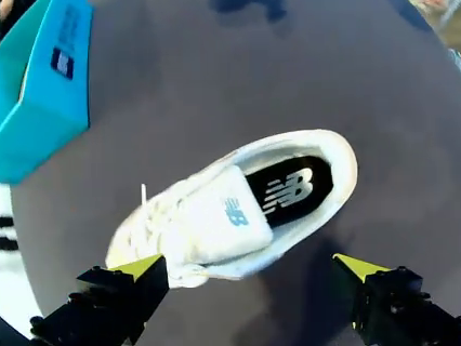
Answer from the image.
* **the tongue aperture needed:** 5.4 cm.
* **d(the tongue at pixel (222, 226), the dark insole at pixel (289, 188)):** 8.4 cm.
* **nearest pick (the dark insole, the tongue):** The tongue.
